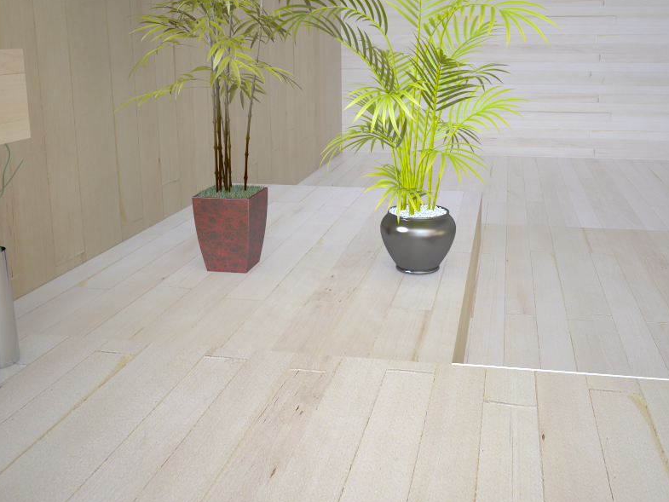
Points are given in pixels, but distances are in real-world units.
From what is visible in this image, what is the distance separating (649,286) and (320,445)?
7.04 feet

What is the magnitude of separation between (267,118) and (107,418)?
321cm

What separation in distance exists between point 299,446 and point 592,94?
17.8 feet

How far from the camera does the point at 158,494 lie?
1.40 meters

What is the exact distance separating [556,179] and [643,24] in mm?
1674

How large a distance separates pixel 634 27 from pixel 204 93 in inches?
157

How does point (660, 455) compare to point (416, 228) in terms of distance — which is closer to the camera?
point (660, 455)

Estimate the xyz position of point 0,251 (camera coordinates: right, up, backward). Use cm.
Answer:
(-81, 0, -190)

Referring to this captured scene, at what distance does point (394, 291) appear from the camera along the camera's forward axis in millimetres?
2403

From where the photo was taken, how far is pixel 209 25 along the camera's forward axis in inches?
95.1

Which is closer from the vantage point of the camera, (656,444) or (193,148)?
(656,444)

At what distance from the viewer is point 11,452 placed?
155cm

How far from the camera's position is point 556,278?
3.31 metres

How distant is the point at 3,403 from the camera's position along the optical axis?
175cm

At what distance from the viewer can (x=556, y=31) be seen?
6.10m

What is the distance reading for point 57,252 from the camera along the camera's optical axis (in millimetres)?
2593

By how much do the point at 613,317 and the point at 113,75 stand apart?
211 centimetres

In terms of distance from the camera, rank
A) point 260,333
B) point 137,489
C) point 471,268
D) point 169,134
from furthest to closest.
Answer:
point 169,134 → point 471,268 → point 260,333 → point 137,489

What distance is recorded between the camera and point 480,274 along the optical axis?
339cm

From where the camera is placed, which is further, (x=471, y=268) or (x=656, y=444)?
(x=471, y=268)

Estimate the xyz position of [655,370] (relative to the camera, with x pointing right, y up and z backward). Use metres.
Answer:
(1.03, -0.38, -2.42)

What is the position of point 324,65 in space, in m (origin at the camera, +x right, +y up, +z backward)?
(-0.08, 1.50, -5.99)

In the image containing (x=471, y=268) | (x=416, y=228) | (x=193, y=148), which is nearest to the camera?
(x=416, y=228)
